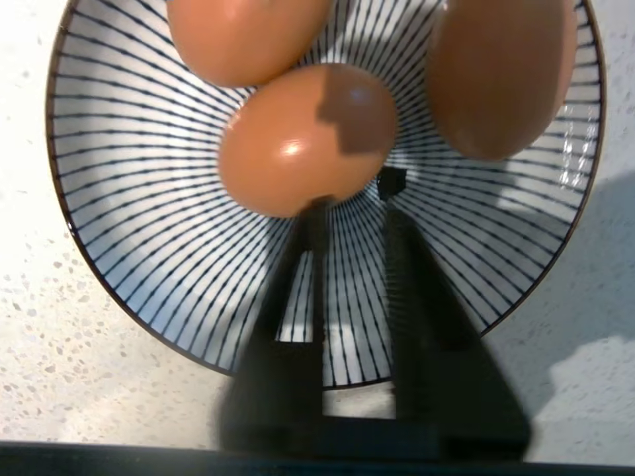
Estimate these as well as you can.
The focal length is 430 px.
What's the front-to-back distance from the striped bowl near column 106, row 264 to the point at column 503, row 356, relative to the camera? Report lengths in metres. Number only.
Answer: 0.072
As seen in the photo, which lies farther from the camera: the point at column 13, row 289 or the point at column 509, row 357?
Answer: point at column 509, row 357
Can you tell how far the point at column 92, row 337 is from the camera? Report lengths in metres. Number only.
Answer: 0.193
